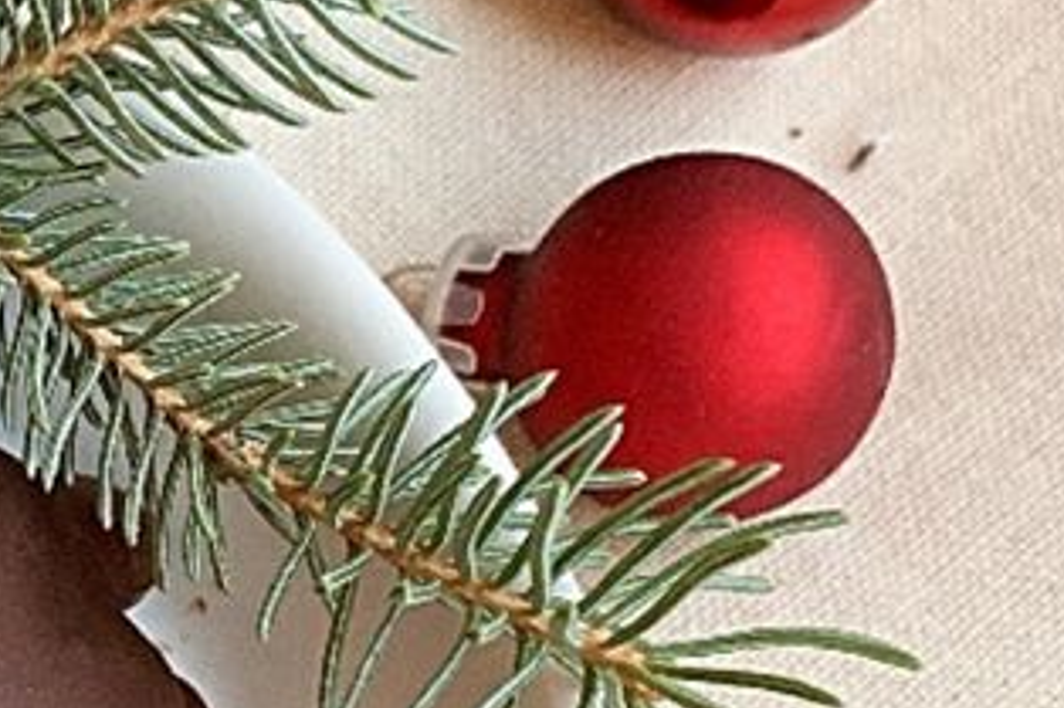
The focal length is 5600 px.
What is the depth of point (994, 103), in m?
0.48
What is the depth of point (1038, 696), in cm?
47.0
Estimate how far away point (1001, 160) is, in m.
0.48
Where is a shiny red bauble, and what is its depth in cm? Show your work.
Position in the image: (692, 320)
Opposite edges: (445, 289), (896, 340)
Apparent span = √((896 − 445)² + (340 − 289)²) = 454 px
Physical span ≈ 3.6 cm
Depth = focal length × physical span / apparent span = 5600 × 3.6 / 454 = 44.4 cm
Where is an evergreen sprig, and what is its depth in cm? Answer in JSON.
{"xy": [164, 323], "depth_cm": 38.3}
